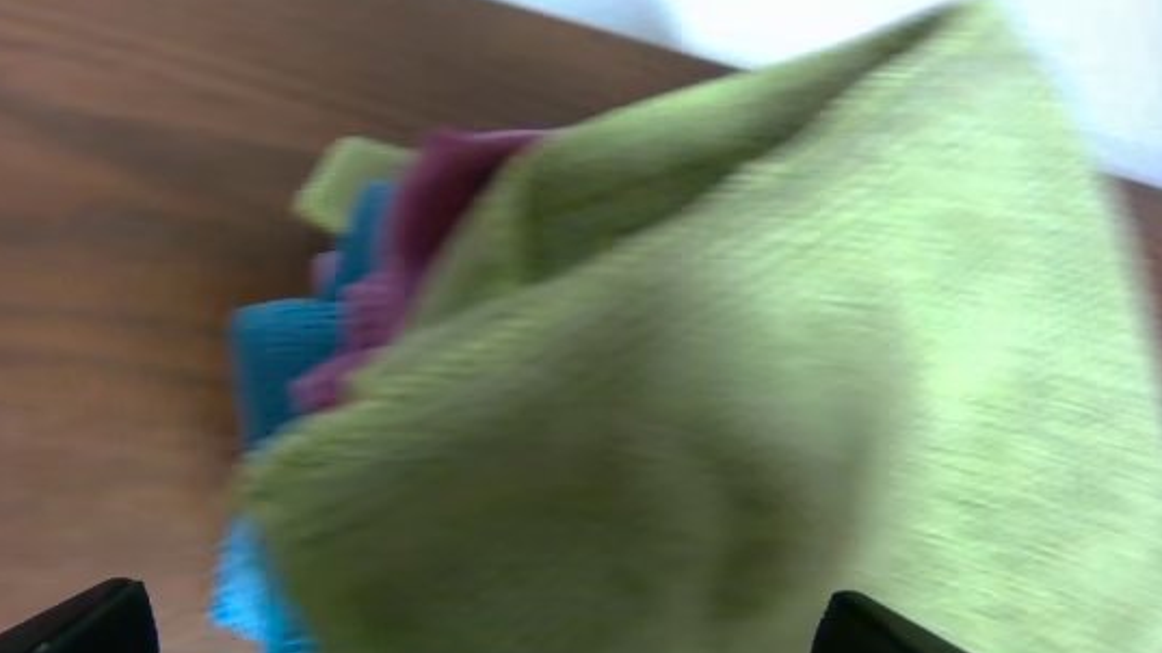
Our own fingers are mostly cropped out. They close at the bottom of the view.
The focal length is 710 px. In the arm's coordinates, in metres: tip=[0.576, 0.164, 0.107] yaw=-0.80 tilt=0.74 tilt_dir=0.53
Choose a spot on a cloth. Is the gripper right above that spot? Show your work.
Cloth: pixel (712, 416)
Spot straight below the gripper: (468, 620)
Gap right in the picture ≈ 0.035 m
Gap up in the picture ≈ 0.029 m
Picture right, in the arm's axes = (cos(yaw), sin(yaw)) = (cos(-0.80), sin(-0.80)) = (0.697, -0.717)
Picture up, in the arm's axes = (-sin(yaw), cos(yaw)) = (0.717, 0.697)
Move = gap right × picture right + gap up × picture up = 0.035 × (0.697, -0.717) + 0.029 × (0.717, 0.697) = (0.045, -0.005) m
New position = tip + move = (0.576, 0.164) + (0.045, -0.005) = (0.621, 0.159) m
Length of the move = √(0.045² + (-0.005)²) = 0.045 m
Lined up (within 0.02 m)? 0.045 ≥ 0.02, so no
